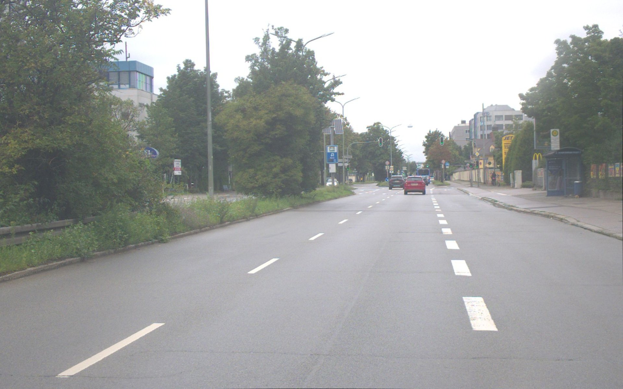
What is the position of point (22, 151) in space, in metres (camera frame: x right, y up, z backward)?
(-4.65, 0.63, -18.00)

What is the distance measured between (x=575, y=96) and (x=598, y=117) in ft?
17.8

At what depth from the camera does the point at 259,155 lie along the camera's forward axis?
52.9 metres

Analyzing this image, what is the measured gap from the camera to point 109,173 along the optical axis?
21.7 meters

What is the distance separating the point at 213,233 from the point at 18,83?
32.6ft

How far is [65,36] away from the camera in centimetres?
2004

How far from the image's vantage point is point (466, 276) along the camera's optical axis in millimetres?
16664

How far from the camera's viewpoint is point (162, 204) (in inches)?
1036

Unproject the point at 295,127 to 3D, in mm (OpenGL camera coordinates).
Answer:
(-683, 2976, -52649)

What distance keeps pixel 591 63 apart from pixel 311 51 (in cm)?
1405

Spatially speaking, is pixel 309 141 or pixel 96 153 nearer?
pixel 96 153

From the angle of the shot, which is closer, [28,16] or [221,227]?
[28,16]

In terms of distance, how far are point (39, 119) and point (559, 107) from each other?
46.6 metres

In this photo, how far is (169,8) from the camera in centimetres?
2080

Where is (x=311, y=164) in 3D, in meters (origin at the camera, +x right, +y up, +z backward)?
(0.10, 1.23, -53.13)

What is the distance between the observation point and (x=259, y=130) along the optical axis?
51910 mm

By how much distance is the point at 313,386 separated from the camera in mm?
7988

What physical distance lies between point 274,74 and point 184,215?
29356mm

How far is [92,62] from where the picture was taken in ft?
64.8

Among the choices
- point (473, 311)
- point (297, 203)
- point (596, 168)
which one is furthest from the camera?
point (596, 168)

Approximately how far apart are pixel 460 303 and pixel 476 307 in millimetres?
457

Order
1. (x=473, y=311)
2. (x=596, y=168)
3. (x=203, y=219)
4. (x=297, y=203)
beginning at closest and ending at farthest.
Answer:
(x=473, y=311) → (x=203, y=219) → (x=297, y=203) → (x=596, y=168)

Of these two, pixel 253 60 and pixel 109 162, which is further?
pixel 253 60
